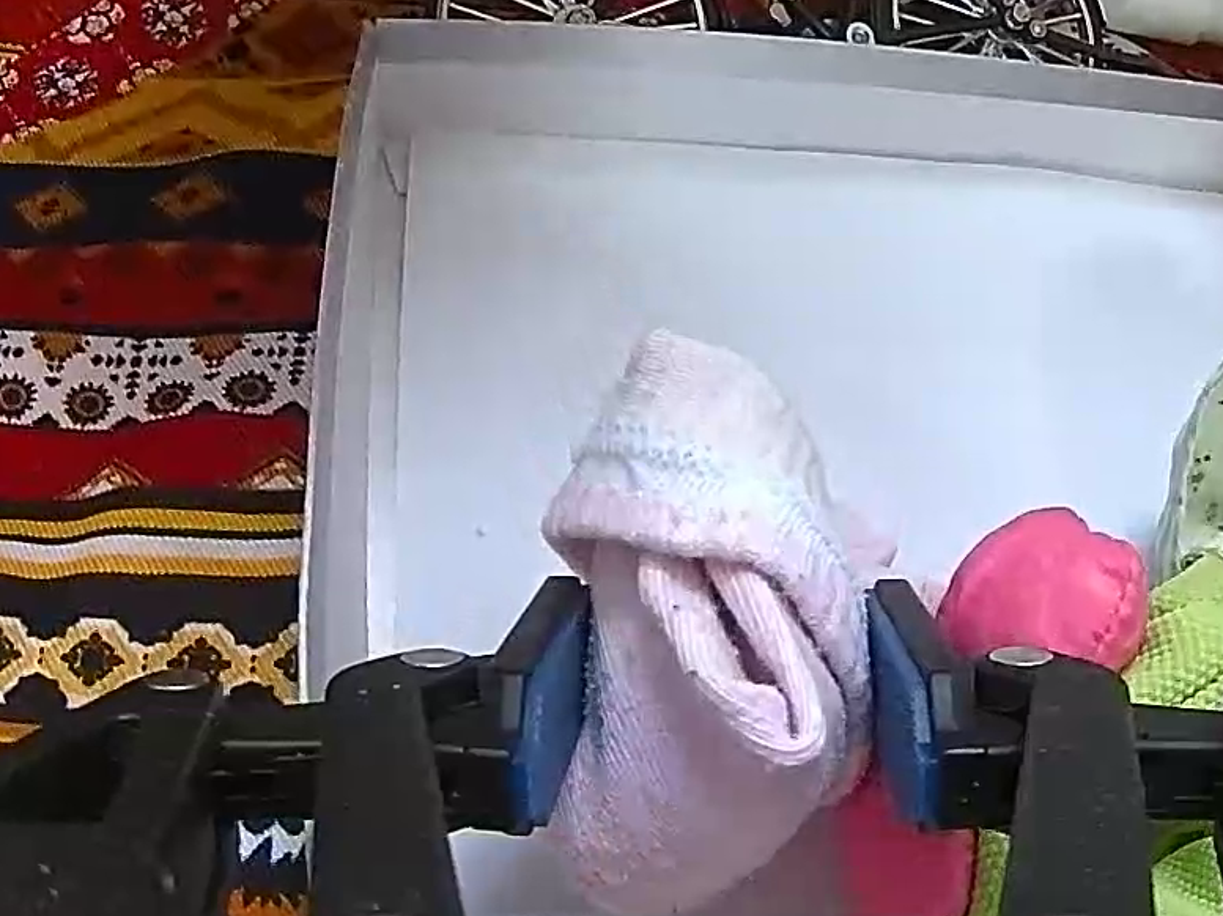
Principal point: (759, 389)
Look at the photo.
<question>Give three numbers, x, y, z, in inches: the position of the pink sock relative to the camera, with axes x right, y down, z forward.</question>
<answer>(-0.2, 1.2, 5.1)</answer>
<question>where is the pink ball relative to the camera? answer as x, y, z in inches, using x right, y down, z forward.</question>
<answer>(1.6, 1.4, 5.9)</answer>
